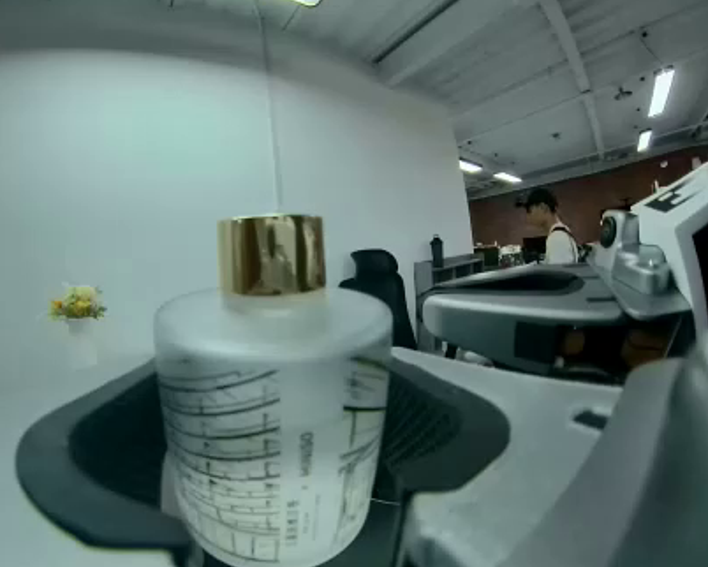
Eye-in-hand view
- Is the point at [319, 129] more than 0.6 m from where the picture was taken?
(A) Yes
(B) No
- A
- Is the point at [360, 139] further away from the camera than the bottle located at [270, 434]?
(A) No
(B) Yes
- B
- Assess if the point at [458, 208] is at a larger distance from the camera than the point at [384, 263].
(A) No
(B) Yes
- B
